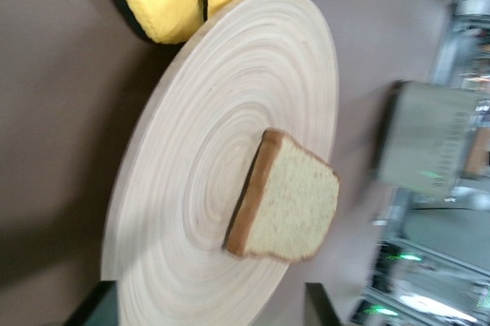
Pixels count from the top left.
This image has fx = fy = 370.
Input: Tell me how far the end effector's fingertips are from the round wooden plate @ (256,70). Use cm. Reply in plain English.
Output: Distance from the fingertips to the round wooden plate: 16.4 cm.
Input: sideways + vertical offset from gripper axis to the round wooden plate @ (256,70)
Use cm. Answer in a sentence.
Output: The sideways and vertical offset from the gripper's axis to the round wooden plate @ (256,70) is 2.6 cm to the right and 11.4 cm up.
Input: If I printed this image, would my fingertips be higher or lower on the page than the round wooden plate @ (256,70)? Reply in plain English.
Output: In the image, the fingertips appear lower than the round wooden plate @ (256,70).
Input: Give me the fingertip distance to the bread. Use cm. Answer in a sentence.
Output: The bread is located 19.5 cm from the end effector's fingertips.
